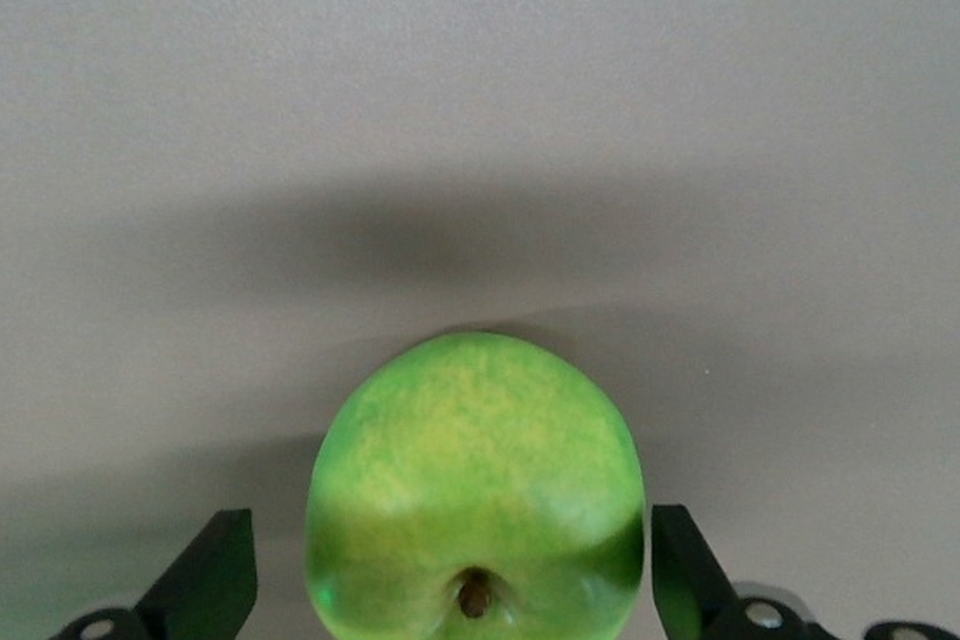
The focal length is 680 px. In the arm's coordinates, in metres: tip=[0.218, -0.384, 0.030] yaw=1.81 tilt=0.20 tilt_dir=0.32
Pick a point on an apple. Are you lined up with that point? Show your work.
Apple: at (479, 525)
Going straight down, the gripper lands at: (453, 520)
Offset right in the picture ≈ 0.007 m
Offset up in the picture ≈ 0.021 m
Picture right, in the arm's axes = (cos(yaw), sin(yaw)) = (cos(1.81), sin(1.81)) = (-0.237, 0.972)
Picture up, in the arm's axes = (-sin(yaw), cos(yaw)) = (-0.972, -0.237)
Move = offset right * picture right + offset up * picture up = 0.007 * (-0.237, 0.972) + 0.021 * (-0.972, -0.237) = (-0.022, 0.002) m
New position = tip + move = (0.218, -0.384) + (-0.022, 0.002) = (0.196, -0.382) m
Distance to move = sqrt((-0.022)^2 + 0.002^2) = 0.022 m
Lined up (within 0.02 m)? 0.022 >= 0.02, so no
